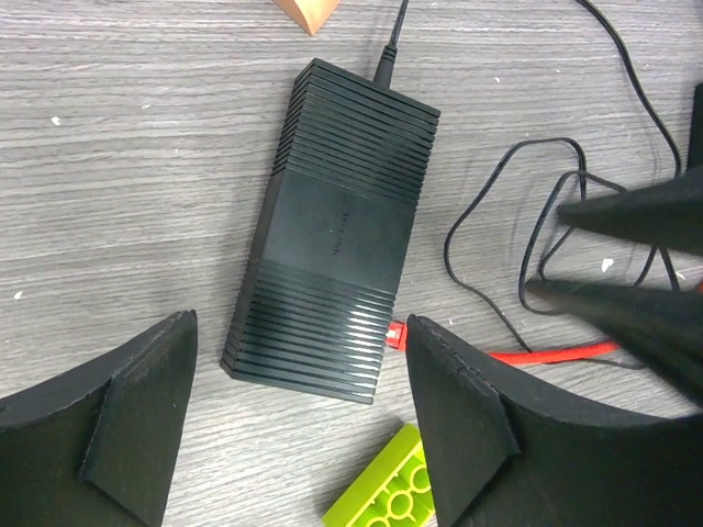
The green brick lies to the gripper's right.
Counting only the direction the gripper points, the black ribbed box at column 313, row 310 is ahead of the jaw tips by 3.4 cm.
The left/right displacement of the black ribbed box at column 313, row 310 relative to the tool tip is 0.5 cm right.
